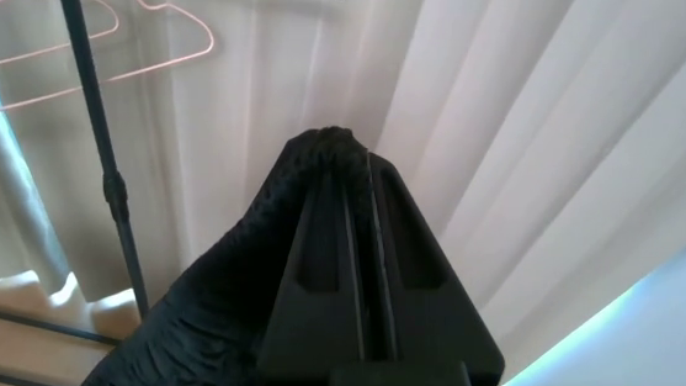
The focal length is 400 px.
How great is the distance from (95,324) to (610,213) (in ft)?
4.65

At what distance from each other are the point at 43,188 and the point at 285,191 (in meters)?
1.03

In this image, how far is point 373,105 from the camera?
66.6cm

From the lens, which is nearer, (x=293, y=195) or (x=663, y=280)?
(x=293, y=195)

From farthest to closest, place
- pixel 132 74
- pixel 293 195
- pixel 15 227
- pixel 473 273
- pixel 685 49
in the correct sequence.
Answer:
pixel 15 227 → pixel 473 273 → pixel 132 74 → pixel 685 49 → pixel 293 195

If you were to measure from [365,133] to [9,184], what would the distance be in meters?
0.90

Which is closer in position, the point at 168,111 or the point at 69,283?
the point at 168,111

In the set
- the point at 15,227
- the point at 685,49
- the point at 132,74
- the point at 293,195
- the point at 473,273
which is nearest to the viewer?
the point at 293,195

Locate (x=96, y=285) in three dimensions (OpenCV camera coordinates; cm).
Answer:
(-76.3, 28.7, 119.8)

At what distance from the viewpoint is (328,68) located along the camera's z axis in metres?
0.63

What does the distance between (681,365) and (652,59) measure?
55.1 cm

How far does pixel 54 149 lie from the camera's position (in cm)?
84.3

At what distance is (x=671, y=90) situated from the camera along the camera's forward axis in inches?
22.37

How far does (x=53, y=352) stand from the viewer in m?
1.15

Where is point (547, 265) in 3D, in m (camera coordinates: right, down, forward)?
(0.436, 0.155, 0.870)

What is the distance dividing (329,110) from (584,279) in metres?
0.67

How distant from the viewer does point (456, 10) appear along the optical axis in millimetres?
538

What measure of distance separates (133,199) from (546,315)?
40.90 inches

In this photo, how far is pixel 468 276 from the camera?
0.94m

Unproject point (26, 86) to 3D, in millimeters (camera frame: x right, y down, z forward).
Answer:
(-613, -205, 730)

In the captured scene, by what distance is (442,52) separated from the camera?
582mm

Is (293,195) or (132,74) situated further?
(132,74)

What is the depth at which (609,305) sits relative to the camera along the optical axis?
90.6 centimetres
